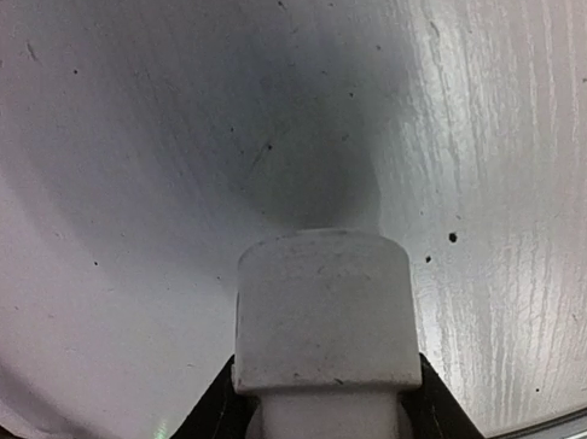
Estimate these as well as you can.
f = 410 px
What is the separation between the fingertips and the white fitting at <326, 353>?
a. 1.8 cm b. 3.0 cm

b. 3.0 cm

